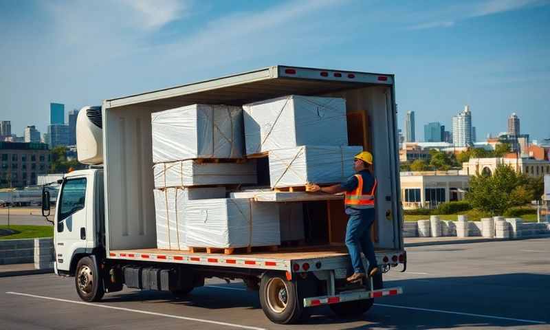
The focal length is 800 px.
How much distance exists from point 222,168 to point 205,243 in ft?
4.50

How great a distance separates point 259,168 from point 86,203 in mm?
3377

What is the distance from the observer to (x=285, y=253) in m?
11.6

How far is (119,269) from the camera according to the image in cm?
1436

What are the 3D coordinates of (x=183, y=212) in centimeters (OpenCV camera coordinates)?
(-147, 77, 1280)

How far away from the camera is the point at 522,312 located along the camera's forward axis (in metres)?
12.1

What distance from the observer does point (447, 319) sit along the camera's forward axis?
453 inches

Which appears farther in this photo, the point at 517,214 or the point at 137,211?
the point at 517,214

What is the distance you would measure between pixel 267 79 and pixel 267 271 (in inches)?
105

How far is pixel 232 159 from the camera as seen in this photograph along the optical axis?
12.8m

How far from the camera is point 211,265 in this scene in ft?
38.5

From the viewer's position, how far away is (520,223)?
34.1 m

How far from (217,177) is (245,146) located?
2.18ft

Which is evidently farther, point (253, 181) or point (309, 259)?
point (253, 181)

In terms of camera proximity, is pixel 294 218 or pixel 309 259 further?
pixel 294 218

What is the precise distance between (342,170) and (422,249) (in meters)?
17.2

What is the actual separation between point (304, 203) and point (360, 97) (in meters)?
1.98

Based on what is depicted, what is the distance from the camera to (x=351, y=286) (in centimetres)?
1110

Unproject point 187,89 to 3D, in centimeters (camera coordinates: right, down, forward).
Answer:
(-135, -117, 1224)

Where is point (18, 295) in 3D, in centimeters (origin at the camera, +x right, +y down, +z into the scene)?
(-523, 268, 1628)

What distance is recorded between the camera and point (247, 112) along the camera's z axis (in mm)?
12328

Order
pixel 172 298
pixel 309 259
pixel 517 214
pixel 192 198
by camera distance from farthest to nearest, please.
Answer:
pixel 517 214 > pixel 172 298 > pixel 192 198 > pixel 309 259

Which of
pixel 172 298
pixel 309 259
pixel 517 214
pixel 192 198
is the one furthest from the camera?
pixel 517 214
